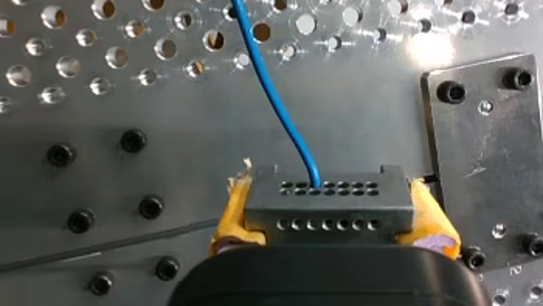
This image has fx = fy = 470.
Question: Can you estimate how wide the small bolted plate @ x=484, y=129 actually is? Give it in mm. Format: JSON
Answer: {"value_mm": 50}

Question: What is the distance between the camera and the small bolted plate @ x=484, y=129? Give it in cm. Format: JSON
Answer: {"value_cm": 21.3}

